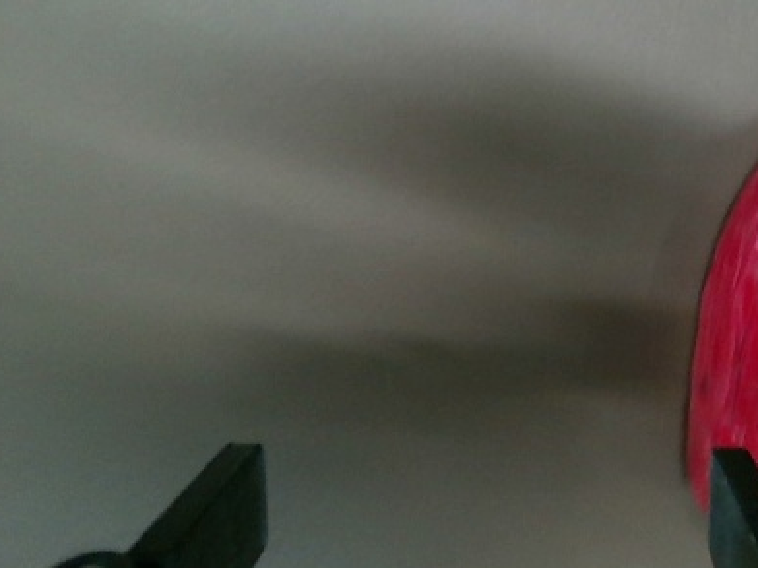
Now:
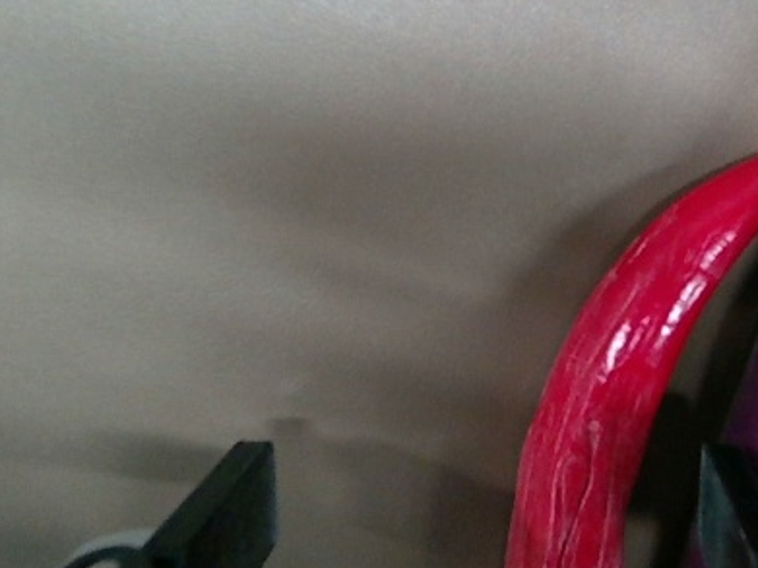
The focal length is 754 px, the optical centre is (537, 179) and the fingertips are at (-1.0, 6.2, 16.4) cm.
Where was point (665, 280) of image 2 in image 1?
out of view
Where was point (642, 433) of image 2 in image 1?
out of view
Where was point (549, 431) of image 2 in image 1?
[724, 278]
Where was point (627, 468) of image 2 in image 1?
out of view
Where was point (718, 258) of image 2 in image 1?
out of view
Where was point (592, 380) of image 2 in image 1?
[753, 241]
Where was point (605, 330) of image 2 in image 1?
out of view
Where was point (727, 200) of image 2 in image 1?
out of view
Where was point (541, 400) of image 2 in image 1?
[717, 255]
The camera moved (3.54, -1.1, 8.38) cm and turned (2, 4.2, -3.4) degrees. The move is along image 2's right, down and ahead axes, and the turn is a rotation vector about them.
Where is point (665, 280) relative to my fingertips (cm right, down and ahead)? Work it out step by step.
Match in image 1: out of view, so can't triangulate
Depth by eye ≈ 14.7 cm
Right of the camera = (x - centre x) * depth / focal length = (665 - 537) * 14.7 / 754 = 2.5 cm
Down from the camera = (y - centre y) * depth / focal length = (280 - 179) * 14.7 / 754 = 2.0 cm
From the fingertips = (right, down, depth) - fingertips = (2.5, 2.0, 14.7) - (-1.0, 6.2, 16.4) = (3.5, -4.2, -1.7) cm
Between the fingers? no
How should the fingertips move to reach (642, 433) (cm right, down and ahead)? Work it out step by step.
Match in image 1: out of view, so can't triangulate
Depth by eye ≈ 14.6 cm
Right of the camera = (x - centre x) * depth / focal length = (642 - 537) * 14.6 / 754 = 2.0 cm
Down from the camera = (y - centre y) * depth / focal length = (433 - 179) * 14.6 / 754 = 4.9 cm
From the fingertips = (right, down, depth) - fingertips = (2.0, 4.9, 14.6) - (-1.0, 6.2, 16.4) = (3.0, -1.3, -1.8) cm
Between the fingers? maybe
